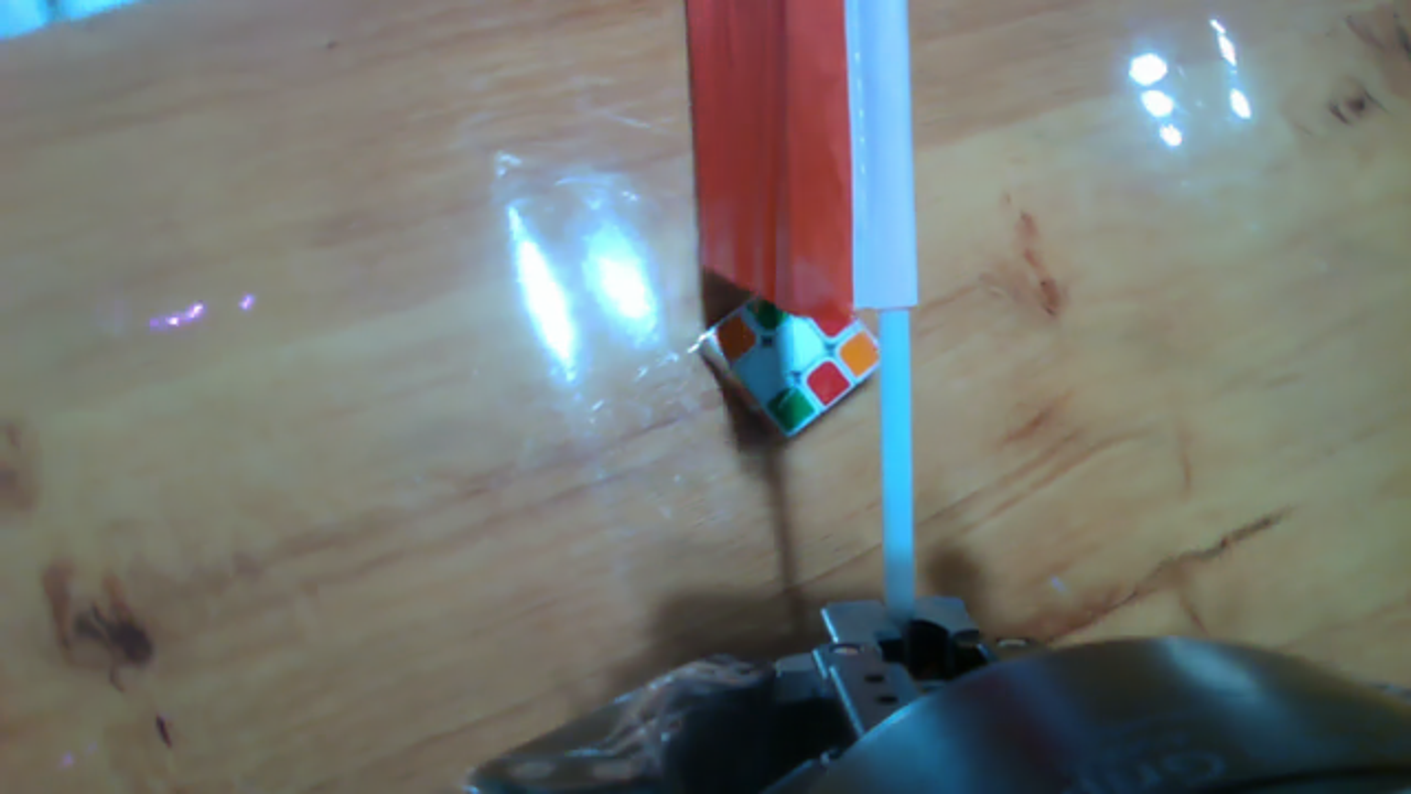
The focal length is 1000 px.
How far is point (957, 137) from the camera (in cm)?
47.0
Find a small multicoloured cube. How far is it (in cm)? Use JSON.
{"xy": [801, 360], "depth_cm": 40.6}
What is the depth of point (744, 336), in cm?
40.4
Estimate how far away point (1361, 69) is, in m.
0.490
